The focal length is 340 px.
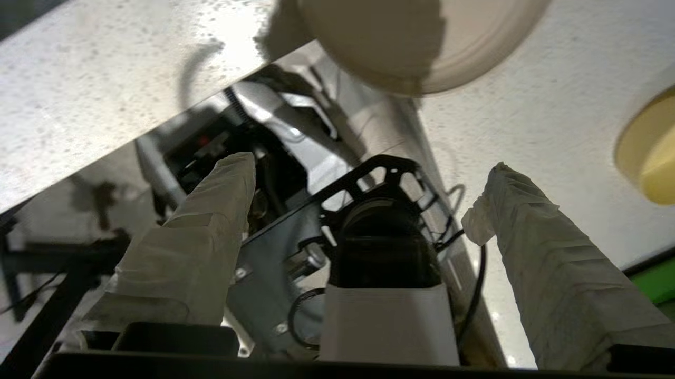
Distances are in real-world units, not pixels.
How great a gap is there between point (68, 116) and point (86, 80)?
0.119ft

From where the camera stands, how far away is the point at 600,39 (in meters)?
0.31

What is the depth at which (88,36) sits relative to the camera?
0.824ft

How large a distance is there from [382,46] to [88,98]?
0.803 ft

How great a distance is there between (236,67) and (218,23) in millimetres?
35

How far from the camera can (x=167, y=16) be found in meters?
0.26

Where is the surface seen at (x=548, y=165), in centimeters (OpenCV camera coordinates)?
(22.6, -2.9, 36.5)

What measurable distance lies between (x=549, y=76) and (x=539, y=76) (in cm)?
1.1

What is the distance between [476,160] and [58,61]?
377mm

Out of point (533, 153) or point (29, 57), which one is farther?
point (533, 153)

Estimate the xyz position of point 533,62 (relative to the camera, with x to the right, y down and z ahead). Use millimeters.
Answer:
(182, -122, 316)

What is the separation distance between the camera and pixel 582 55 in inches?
12.38

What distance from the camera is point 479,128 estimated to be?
0.34 meters

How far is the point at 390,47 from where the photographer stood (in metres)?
0.29

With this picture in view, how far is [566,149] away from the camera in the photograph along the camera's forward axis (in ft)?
1.17

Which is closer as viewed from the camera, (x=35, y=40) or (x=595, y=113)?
(x=35, y=40)

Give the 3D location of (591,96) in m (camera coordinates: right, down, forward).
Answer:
(0.250, -0.095, 0.333)

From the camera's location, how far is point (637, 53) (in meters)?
0.32

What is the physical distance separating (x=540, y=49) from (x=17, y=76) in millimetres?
437

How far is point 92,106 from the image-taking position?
276 millimetres
